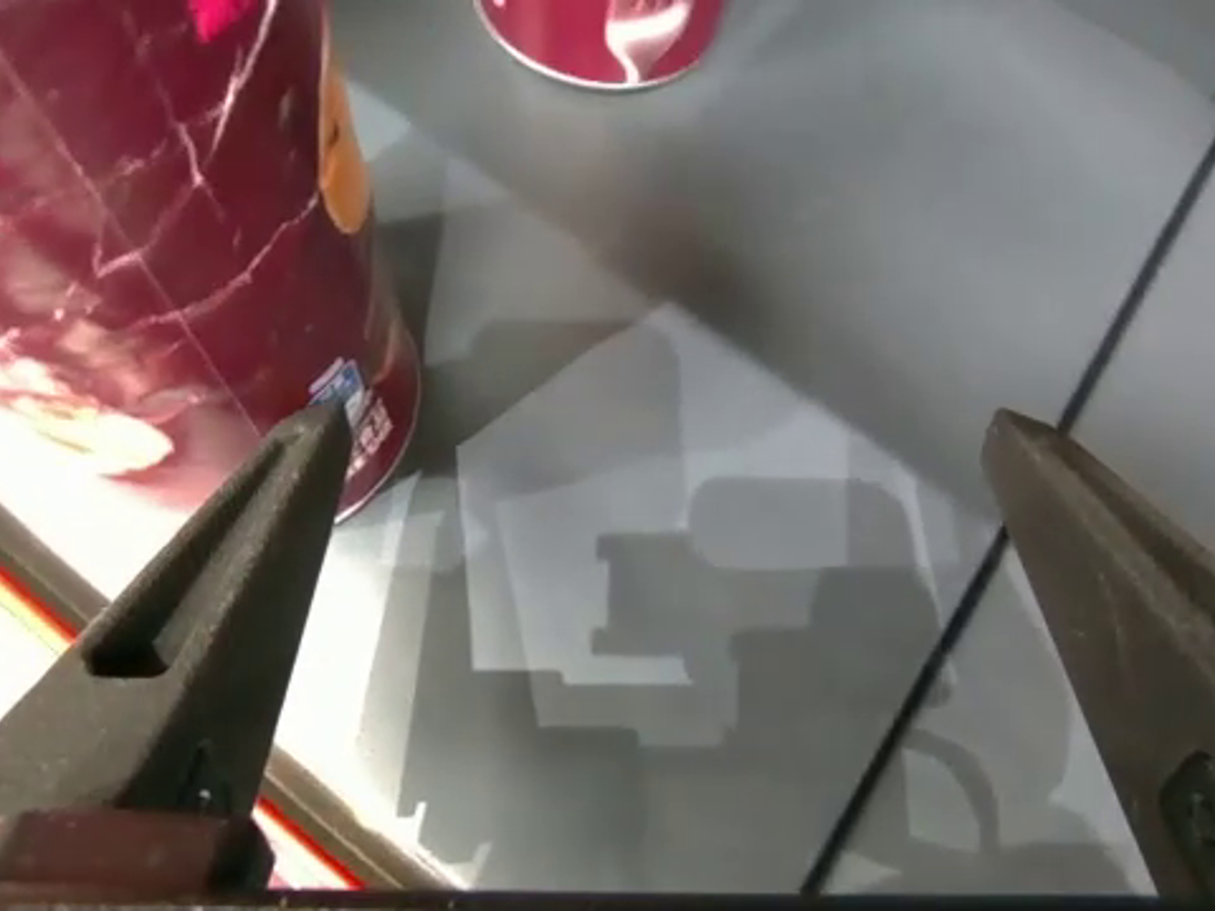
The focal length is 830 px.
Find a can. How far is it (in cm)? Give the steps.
Pixel: (598, 41)
Edges: (502, 44), (707, 44)
Apparent size = 707 − 502 = 205 px
True size ≈ 5.5 cm
Distance = focal length × true size ÷ apparent size = 830 × 5.5 ÷ 205 = 22.3 cm
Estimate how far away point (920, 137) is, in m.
0.233
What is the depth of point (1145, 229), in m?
0.229
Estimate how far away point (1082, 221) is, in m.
0.228
